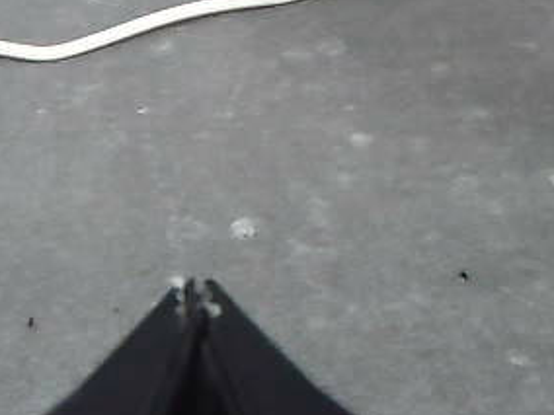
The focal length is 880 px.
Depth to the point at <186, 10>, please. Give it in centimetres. The depth is 46.0 cm.
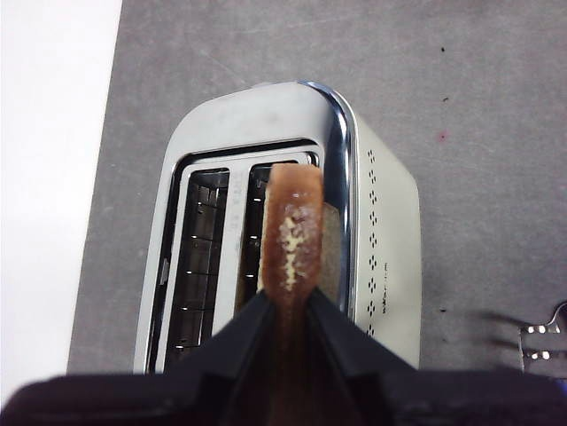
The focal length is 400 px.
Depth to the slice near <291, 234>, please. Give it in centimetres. The depth is 11.5 cm.
